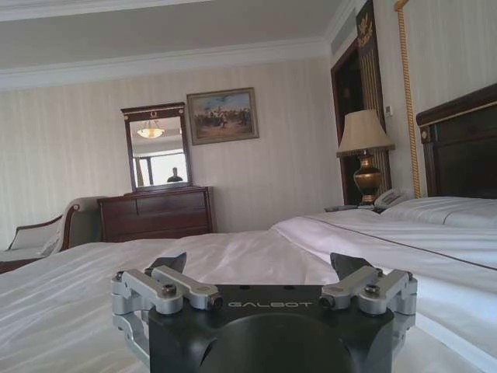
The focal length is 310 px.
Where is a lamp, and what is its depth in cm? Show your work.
Pixel: (365, 135)
Endpoints: (348, 114), (381, 180)
Apparent size = sqrt((381 - 348)**2 + (180 - 114)**2) = 74 px
True size ~ 56.9 cm
Distance = focal length * true size / apparent size = 310 * 56.9 / 74 = 238.4 cm
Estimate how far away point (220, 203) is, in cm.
362.4
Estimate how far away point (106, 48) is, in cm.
325.0
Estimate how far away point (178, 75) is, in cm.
359.0
